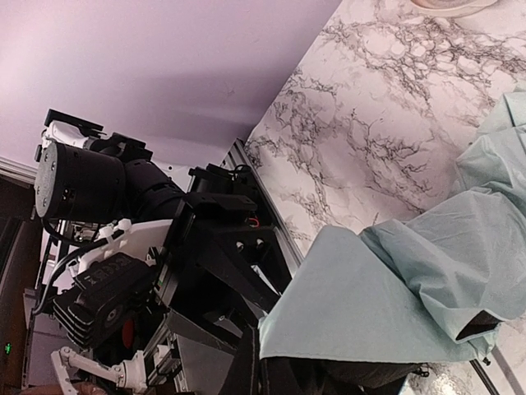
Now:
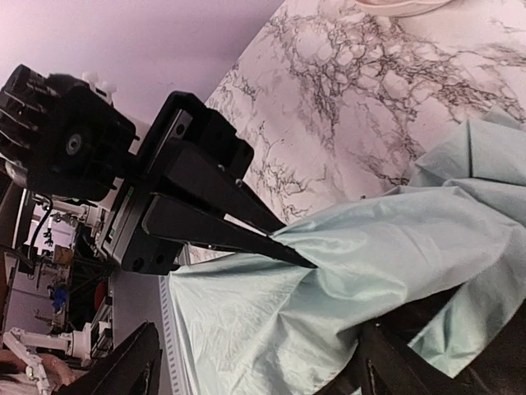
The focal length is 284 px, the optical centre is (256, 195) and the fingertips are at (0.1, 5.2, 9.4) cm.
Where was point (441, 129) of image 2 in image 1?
[510, 89]
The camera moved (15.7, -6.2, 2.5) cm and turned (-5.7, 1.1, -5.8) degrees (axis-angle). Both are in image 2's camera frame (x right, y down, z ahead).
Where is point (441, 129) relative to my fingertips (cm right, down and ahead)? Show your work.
Same point in image 1: (510, 89)
Lens distortion: too large to triangulate
Depth ≈ 19.1 cm
Right of the camera ≈ 14.9 cm
Down from the camera ≈ -5.3 cm
From the fingertips = (right, down, depth) − fingertips = (14.9, -5.3, 19.1) − (0.1, 5.2, 9.4) = (14.8, -10.5, 9.7) cm
Between the fingers? no
